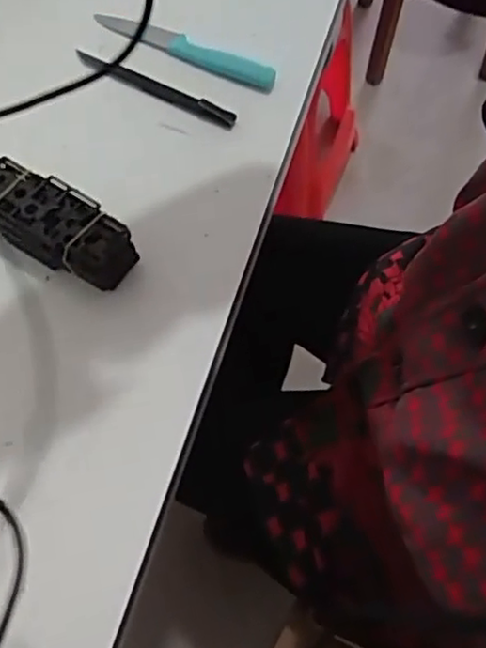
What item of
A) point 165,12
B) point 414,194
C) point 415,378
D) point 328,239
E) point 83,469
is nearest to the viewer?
point 415,378

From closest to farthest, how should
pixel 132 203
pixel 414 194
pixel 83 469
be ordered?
pixel 83 469 → pixel 132 203 → pixel 414 194

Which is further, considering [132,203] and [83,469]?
[132,203]

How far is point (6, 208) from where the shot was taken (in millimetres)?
468

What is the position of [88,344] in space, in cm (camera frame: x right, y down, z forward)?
(-10.7, 1.4, 47.0)

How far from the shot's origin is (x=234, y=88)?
563 mm

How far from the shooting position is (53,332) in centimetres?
47.2

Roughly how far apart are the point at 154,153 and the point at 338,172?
1.032m

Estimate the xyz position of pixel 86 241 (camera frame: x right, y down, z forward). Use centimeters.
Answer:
(-10.5, -5.5, 44.9)

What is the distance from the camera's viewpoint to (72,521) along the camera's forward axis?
0.425m

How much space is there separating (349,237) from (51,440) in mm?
463

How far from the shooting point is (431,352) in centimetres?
35.5

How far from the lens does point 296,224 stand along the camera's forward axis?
785 mm

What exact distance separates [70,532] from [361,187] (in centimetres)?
124.7

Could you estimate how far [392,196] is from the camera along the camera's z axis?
1528mm

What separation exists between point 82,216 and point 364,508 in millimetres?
295

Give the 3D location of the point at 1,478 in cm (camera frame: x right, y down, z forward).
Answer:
(-14.9, 9.5, 42.1)

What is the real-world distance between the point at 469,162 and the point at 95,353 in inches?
50.93

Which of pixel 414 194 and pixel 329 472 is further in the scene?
pixel 414 194

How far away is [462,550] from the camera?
0.858ft

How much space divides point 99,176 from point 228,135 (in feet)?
0.362

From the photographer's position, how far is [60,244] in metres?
0.451

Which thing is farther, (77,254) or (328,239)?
(328,239)
